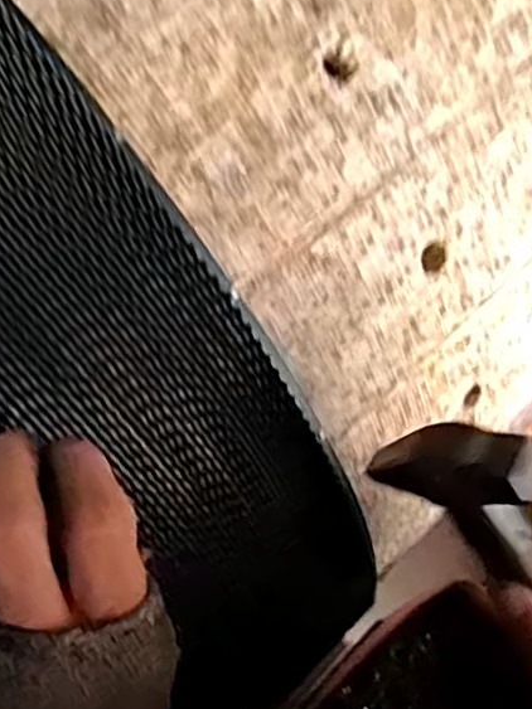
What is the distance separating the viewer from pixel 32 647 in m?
0.24

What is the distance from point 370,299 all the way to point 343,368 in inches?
1.35

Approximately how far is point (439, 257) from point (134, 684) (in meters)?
0.25

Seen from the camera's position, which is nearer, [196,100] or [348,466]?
[196,100]

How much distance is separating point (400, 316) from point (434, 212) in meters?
0.05

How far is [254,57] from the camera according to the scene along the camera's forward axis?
1.154 ft

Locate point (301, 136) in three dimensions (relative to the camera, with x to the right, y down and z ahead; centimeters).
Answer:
(1.7, -8.9, 35.9)

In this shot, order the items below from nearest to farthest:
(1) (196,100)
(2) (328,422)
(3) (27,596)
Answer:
(3) (27,596) < (1) (196,100) < (2) (328,422)

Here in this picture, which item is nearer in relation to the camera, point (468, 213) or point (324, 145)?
point (324, 145)

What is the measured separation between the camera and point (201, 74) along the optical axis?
343 millimetres

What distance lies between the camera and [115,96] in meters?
0.33

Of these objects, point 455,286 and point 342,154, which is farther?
point 455,286

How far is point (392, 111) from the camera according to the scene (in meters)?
0.38

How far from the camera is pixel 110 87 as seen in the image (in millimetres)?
332

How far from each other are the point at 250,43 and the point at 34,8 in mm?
79

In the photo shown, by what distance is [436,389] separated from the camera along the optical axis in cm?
43.1

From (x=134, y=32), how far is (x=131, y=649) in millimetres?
226

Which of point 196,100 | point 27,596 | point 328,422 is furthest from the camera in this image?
point 328,422

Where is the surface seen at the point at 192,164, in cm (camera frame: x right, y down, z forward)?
(-2.7, -7.2, 34.1)

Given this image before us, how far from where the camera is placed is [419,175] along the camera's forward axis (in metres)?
0.39

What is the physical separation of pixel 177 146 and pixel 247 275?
2.15 inches

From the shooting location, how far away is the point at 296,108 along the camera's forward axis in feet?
1.18

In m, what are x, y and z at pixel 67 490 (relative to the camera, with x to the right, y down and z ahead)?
(-0.058, 0.042, 0.252)
